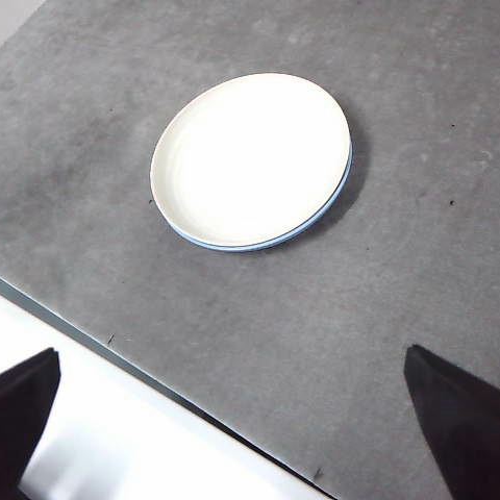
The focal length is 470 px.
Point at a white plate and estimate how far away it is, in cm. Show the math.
Location: (250, 161)
Opposite edges: (158, 209), (344, 116)
Apparent size = sqrt((344 - 158)**2 + (209 - 116)**2) = 208 px
True size ~ 19.9 cm
Distance = focal length * true size / apparent size = 470 * 19.9 / 208 = 45.0 cm
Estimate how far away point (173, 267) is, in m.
0.46
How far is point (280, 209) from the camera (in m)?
0.44
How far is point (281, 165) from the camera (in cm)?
46.8
